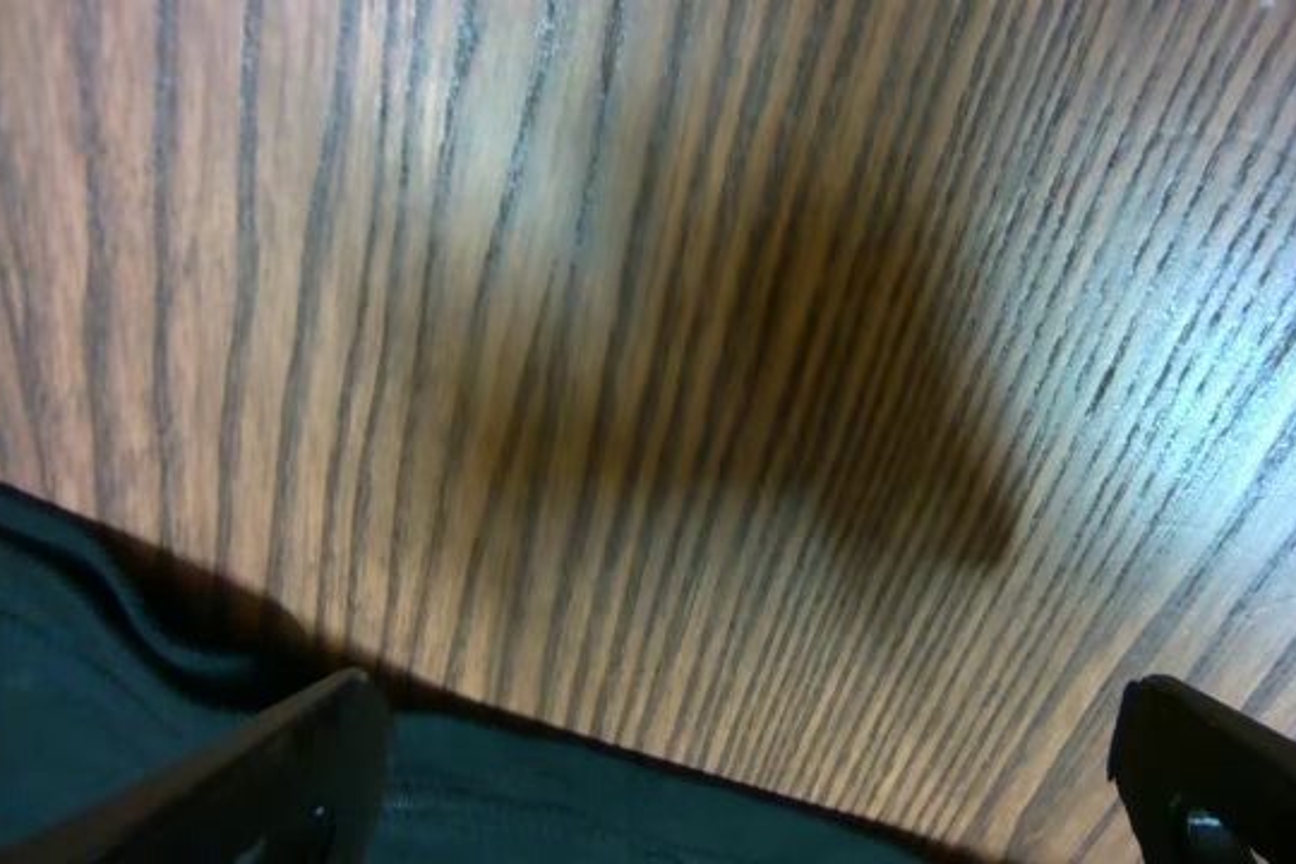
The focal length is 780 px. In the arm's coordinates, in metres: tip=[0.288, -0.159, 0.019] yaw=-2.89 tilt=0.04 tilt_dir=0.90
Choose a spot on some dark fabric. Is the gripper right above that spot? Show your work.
Dark fabric: at (116, 697)
Going straight down, the gripper lands at: (757, 579)
Offset right in the image: about -0.113 m
Offset up in the image: about -0.031 m
Image right, in the arm's axes = (cos(yaw), sin(yaw)) = (cos(-2.89), sin(-2.89)) = (-0.969, -0.249)
Image up, in the arm's axes = (-sin(yaw), cos(yaw)) = (0.249, -0.969)
Move = offset right * image right + offset up * image up = -0.113 * (-0.969, -0.249) + (-0.031) * (0.249, -0.969) = (0.102, 0.058) m
New position = tip + move = (0.288, -0.159) + (0.102, 0.058) = (0.390, -0.101) m
Distance to move = sqrt(0.102^2 + 0.058^2) = 0.117 m
Lined up (within 0.02 m)? 0.117 >= 0.02, so no
